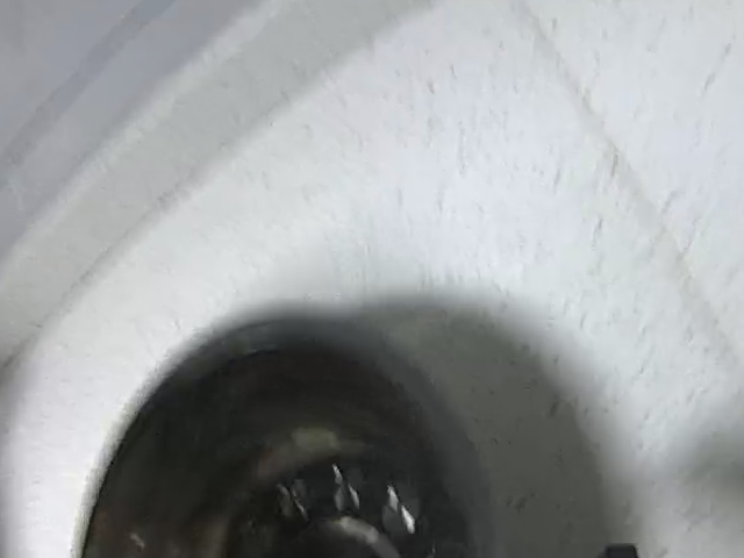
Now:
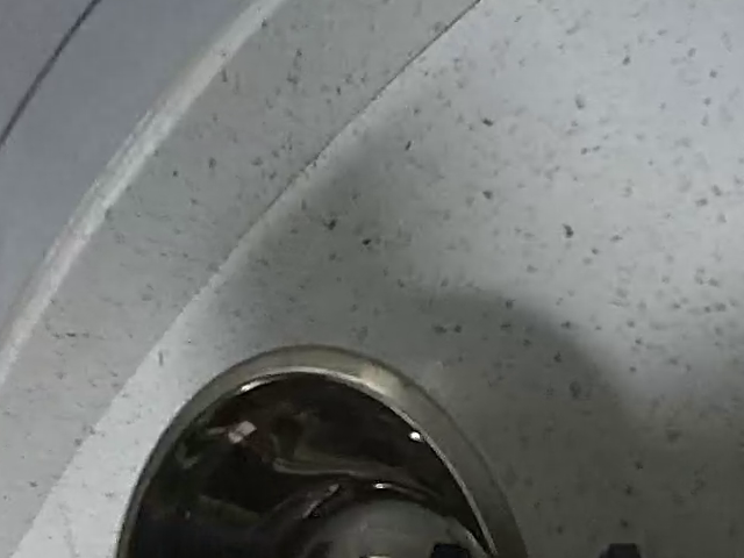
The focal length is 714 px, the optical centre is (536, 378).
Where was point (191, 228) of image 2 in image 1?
out of view
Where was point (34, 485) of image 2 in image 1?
out of view
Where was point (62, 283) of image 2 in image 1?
out of view
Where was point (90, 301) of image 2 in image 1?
out of view
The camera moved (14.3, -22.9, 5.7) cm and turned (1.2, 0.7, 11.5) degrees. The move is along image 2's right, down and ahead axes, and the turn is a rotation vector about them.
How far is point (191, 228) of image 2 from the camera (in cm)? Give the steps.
Match in image 1: out of view, so can't triangulate
Depth by eye ≈ 19.0 cm
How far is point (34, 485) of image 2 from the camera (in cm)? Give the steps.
Match in image 1: out of view, so can't triangulate
Depth by eye ≈ 22.6 cm
